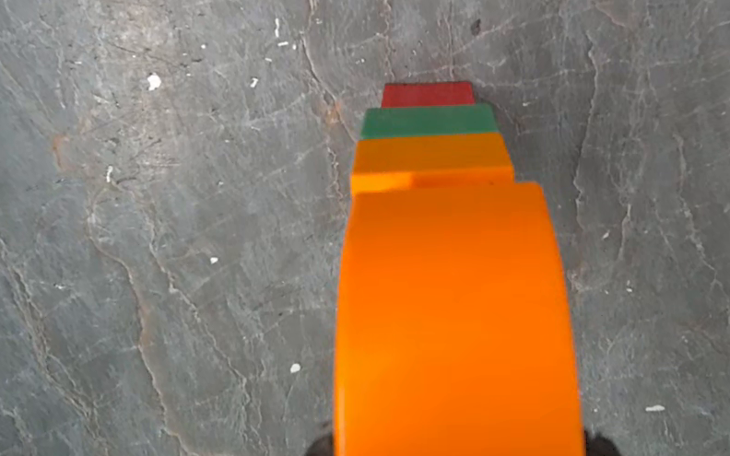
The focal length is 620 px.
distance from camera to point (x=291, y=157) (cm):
24.4
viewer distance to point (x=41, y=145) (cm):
25.1
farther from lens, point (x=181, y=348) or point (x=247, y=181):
point (x=181, y=348)
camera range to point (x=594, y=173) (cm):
23.6
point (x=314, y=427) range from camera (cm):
30.3
